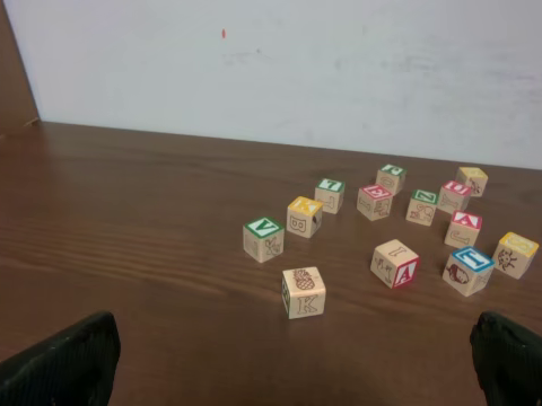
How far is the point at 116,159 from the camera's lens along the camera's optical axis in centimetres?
55.9

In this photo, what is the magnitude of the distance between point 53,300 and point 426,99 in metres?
0.541

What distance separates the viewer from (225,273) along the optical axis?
35.2cm

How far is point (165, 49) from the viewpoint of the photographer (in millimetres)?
591

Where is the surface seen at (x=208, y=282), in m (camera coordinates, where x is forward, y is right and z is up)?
(0.341, -0.057, -0.073)

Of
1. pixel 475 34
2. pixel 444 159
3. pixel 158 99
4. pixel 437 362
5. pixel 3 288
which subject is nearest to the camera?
pixel 437 362

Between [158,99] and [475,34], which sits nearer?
[475,34]

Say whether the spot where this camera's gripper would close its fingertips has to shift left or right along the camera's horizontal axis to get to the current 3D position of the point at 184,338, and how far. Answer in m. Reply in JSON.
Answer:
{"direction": "left", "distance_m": 0.072}

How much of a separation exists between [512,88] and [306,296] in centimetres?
47.1

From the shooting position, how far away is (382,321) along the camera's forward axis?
11.98 inches

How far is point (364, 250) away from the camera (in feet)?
1.257

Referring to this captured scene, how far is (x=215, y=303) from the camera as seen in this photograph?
1.050 feet

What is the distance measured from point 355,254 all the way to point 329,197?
83 millimetres

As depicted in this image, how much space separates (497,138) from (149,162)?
0.541 m

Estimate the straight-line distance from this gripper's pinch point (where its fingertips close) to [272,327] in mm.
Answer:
215

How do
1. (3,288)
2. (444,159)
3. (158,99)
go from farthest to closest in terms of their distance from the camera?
(158,99), (444,159), (3,288)

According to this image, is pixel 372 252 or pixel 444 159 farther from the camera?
pixel 444 159

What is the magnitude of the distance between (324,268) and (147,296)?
165mm

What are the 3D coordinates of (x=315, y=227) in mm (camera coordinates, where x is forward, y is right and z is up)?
(406, 50, -27)

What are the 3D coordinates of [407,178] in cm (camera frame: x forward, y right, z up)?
(52.7, 20.0, 3.6)

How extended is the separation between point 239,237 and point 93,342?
1.033 feet

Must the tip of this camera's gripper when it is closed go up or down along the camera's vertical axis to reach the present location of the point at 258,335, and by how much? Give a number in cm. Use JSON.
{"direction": "down", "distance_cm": 7.1}

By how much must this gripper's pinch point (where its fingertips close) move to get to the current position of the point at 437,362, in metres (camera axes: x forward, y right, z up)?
(0.176, 0.123, -0.088)

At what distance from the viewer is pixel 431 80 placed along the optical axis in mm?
537

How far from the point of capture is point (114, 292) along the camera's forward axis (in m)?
0.329

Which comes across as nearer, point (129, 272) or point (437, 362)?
point (437, 362)

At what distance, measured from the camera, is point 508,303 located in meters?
0.322
